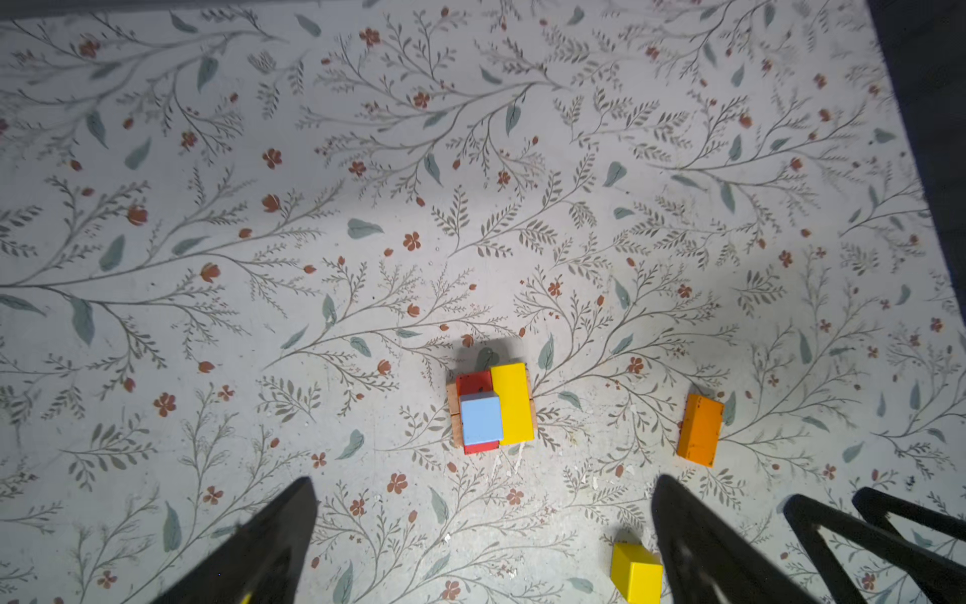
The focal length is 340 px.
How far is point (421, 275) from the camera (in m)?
0.315
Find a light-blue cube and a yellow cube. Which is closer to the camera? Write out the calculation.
Light-blue cube: at (481, 416), depth: about 25.1 cm
Yellow cube: at (635, 564), depth: about 28.4 cm
Depths: 25.1 < 28.4
Answer: light-blue cube
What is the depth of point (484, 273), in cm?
32.3
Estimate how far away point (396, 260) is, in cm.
31.3
